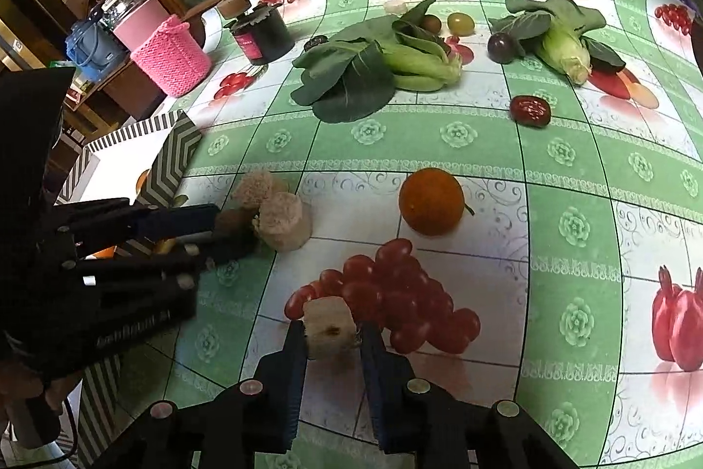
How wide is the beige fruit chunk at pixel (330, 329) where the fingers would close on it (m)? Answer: Approximately 0.019 meters.
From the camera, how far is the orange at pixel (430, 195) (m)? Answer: Approximately 0.122 meters.
